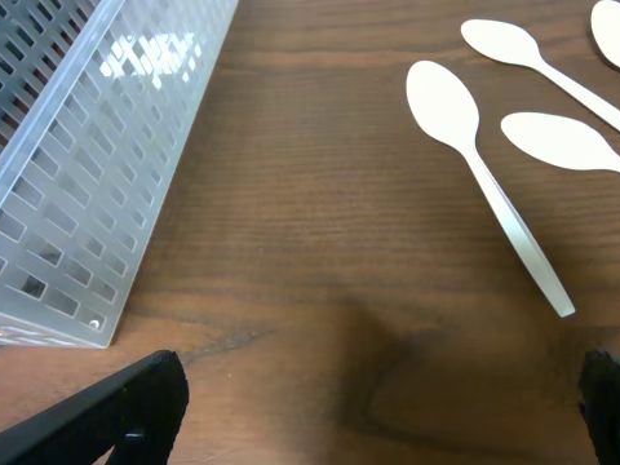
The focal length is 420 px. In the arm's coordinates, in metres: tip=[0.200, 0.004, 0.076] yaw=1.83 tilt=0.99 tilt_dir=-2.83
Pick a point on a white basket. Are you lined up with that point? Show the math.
White basket: at (89, 69)
Going straight down, the gripper lands at: (389, 431)
Gap right in the image ≈ -0.123 m
Gap up in the image ≈ 0.130 m
Image right, in the arm's axes = (cos(yaw), sin(yaw)) = (cos(1.83), sin(1.83)) = (-0.256, 0.967)
Image up, in the arm's axes = (-sin(yaw), cos(yaw)) = (-0.967, -0.256)
Move = gap right · image right + gap up · image up = -0.123 · (-0.256, 0.967) + 0.130 · (-0.967, -0.256) = (-0.094, -0.152) m
New position = tip + move = (0.200, 0.004) + (-0.094, -0.152) = (0.106, -0.148) m
Length of the move = √((-0.094)² + (-0.152)²) = 0.179 m
Lined up (within 0.02 m)? 0.179 ≥ 0.02, so no
